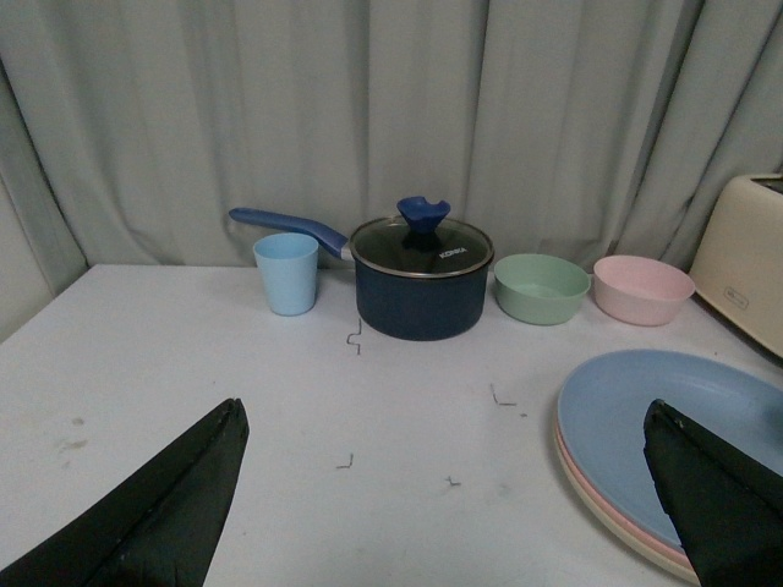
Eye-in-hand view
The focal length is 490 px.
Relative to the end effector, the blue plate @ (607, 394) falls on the right.
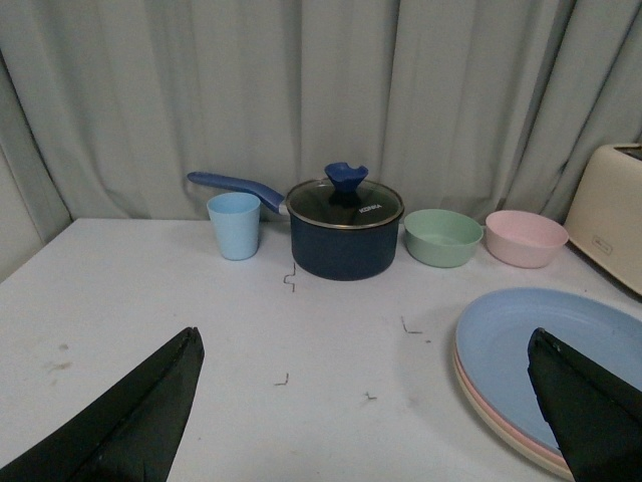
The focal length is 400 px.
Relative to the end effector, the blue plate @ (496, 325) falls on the right.
